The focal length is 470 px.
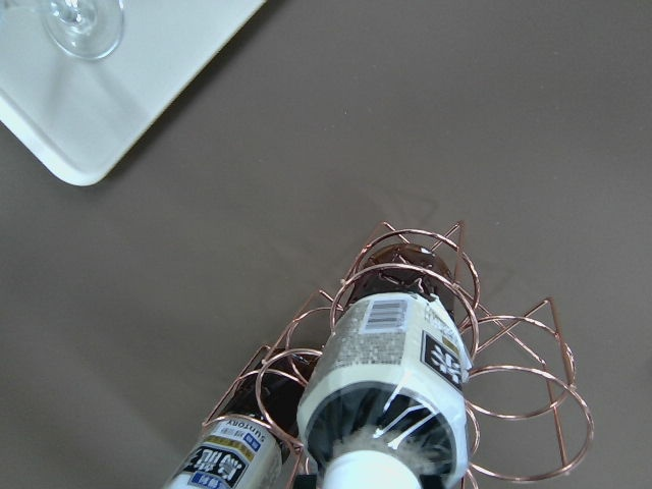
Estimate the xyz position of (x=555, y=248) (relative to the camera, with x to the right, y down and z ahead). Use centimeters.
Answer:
(18.5, 0.4, 38.2)

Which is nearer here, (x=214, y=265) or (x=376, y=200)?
(x=376, y=200)

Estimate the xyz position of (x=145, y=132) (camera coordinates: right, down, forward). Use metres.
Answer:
(-0.154, -0.093, 0.399)

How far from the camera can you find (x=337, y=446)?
0.166 metres

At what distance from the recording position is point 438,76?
0.348m

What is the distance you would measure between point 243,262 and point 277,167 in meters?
0.096

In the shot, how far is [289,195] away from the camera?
15.76 inches

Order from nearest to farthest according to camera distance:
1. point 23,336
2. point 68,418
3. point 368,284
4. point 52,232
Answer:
point 368,284
point 52,232
point 23,336
point 68,418

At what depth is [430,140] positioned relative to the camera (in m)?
0.366

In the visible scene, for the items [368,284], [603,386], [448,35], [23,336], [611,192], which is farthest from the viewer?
[23,336]

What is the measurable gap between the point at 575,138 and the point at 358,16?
0.183 meters

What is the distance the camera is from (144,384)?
50.3cm

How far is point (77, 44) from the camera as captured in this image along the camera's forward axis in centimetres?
37.6

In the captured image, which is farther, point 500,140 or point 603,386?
point 603,386

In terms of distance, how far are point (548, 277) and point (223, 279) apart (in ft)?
0.936

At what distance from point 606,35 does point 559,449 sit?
0.367m

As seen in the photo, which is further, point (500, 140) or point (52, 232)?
point (52, 232)

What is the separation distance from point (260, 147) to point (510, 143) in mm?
197

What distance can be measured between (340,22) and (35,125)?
0.911ft

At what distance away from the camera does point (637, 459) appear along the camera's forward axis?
444 millimetres

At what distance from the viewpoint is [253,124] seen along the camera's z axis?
383mm

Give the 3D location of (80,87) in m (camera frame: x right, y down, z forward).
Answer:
(-0.205, -0.130, 0.391)

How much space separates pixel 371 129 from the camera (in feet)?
1.213
